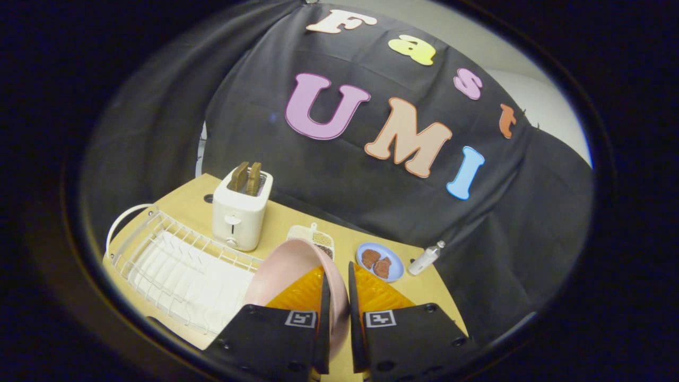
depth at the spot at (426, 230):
846 mm.
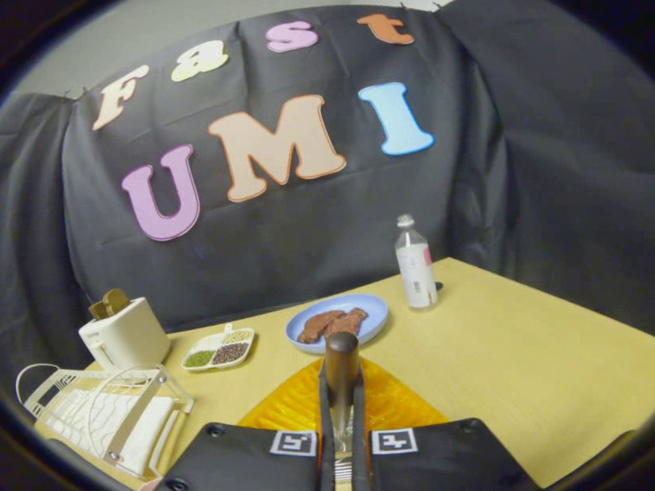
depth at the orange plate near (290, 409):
86 mm.
